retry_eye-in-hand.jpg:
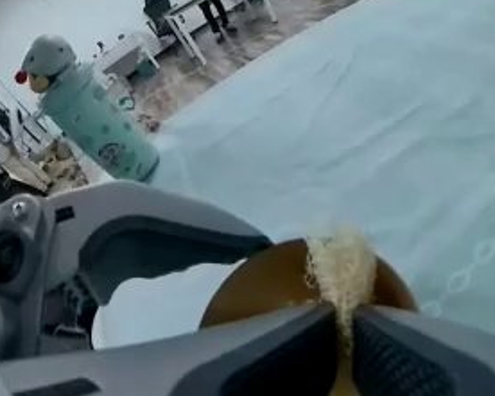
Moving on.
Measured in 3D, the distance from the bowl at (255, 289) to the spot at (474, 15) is 483 mm.
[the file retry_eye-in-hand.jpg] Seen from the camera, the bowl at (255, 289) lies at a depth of 162 mm.
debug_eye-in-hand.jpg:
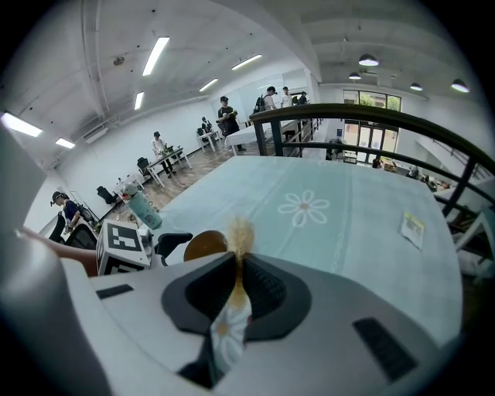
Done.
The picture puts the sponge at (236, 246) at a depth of 110 mm.
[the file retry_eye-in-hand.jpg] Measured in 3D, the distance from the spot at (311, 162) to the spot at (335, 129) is 48 mm.
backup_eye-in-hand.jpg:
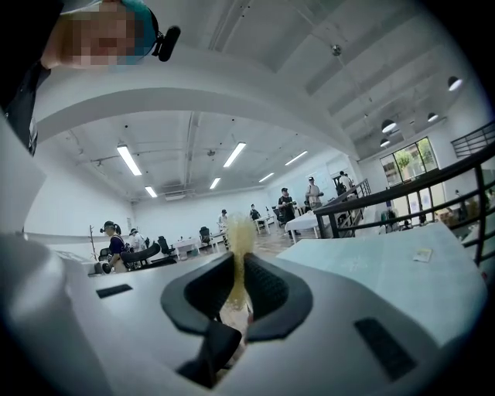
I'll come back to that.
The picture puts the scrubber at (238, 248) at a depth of 110 mm.
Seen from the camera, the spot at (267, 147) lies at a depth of 4570 mm.
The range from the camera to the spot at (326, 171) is 4459 mm.
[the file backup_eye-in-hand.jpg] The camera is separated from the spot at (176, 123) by 2152 mm.
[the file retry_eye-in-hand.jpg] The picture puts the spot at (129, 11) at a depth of 4322 mm.
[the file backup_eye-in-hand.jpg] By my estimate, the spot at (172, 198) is 5080 mm from the camera.
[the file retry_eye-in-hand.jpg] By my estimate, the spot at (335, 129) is 269 mm from the camera.
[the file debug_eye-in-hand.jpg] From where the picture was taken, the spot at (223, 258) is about 96 mm away.
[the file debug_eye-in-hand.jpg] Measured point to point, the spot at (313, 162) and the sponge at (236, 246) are 601 mm apart.
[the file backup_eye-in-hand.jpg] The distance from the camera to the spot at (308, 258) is 719 mm.
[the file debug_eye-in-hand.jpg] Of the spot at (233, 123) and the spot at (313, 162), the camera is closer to the spot at (313, 162).
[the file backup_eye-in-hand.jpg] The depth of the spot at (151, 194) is 3980 mm.
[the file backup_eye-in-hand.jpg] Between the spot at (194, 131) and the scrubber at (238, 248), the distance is 3187 mm.
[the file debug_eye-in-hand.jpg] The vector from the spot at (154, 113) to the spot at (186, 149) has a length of 2242 mm.
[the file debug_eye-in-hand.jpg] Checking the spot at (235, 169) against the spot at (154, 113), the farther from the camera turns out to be the spot at (154, 113).
